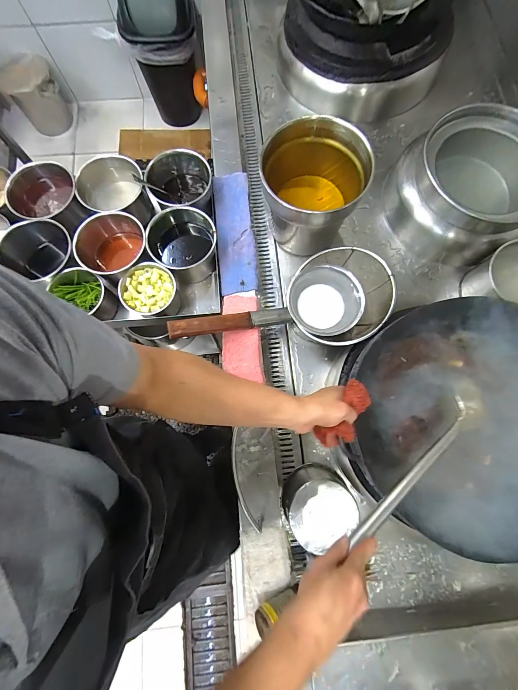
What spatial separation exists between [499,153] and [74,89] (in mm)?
2209

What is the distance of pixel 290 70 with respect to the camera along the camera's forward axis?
0.940m

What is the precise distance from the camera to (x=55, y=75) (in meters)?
1.431

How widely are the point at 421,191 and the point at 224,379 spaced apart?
2.480ft

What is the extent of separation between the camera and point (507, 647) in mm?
540

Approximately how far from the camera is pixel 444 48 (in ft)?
2.725

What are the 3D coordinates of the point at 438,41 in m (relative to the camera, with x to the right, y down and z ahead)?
(0.510, -0.866, 0.812)

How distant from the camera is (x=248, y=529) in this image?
556mm

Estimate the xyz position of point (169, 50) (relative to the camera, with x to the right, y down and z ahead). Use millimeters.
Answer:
(-430, -1417, 1369)

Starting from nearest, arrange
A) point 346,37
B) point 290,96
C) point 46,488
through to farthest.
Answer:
point 46,488 → point 346,37 → point 290,96

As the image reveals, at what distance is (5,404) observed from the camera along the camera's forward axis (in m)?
0.172

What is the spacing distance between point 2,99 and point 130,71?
26.69 inches

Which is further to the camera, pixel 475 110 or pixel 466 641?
pixel 475 110

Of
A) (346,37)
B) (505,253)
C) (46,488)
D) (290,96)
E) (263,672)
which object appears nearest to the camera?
(46,488)

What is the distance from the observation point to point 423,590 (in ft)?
2.005

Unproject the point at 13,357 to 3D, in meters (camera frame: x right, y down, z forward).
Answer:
(-0.151, 0.008, 0.175)

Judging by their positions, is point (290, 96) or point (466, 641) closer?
point (466, 641)

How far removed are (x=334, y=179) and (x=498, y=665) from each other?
3.463ft

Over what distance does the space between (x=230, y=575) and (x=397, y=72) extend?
1.870 meters

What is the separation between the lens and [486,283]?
697 millimetres

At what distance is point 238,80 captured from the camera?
3.341ft

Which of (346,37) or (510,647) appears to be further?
(346,37)

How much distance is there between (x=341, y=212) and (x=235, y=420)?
0.472 meters
